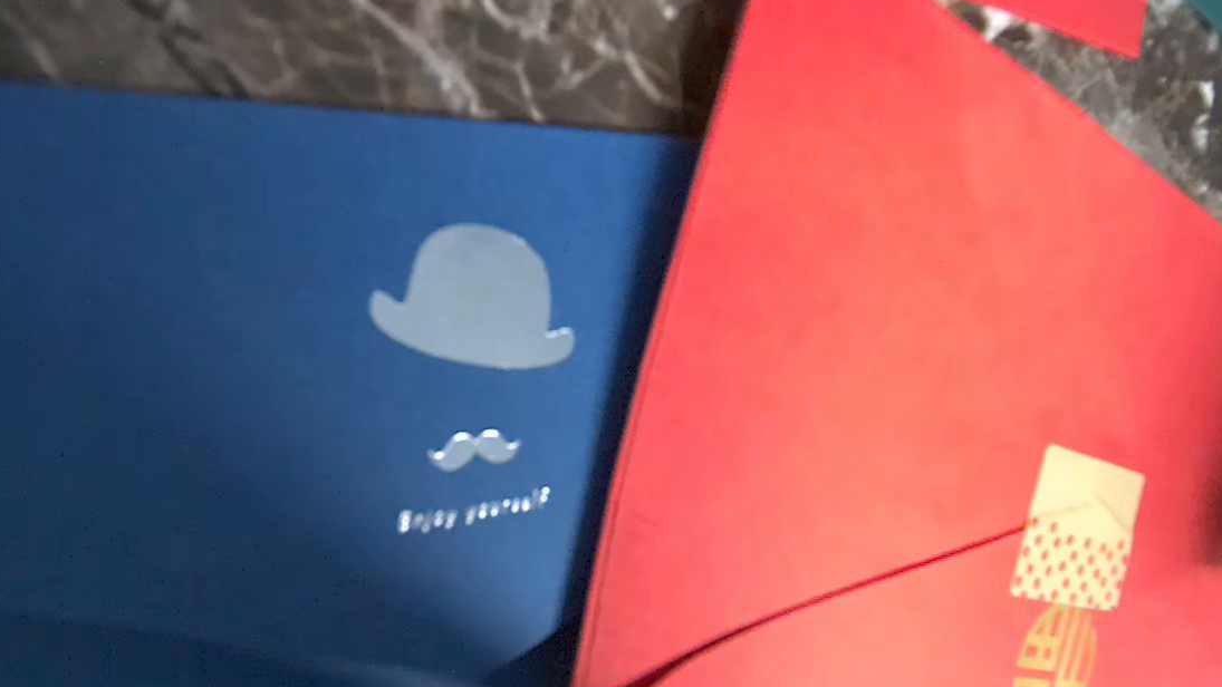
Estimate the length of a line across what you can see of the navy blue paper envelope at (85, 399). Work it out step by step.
True size ≈ 4.5 cm
Edge pixels: (68, 619), (111, 93)
Size in the image = √((111 - 68)² + (619 - 93)²) = 528 px
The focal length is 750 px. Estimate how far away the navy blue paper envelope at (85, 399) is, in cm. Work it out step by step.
Depth = focal length × true size / size in the image = 750 × 4.5 / 528 = 6.4 cm
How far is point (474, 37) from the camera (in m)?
0.081
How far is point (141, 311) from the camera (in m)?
0.069
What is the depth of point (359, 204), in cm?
7.6
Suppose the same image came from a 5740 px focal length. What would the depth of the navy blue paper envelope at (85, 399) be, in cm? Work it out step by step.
Depth = focal length × true size / size in the image = 5740 × 4.5 / 528 = 48.9 cm
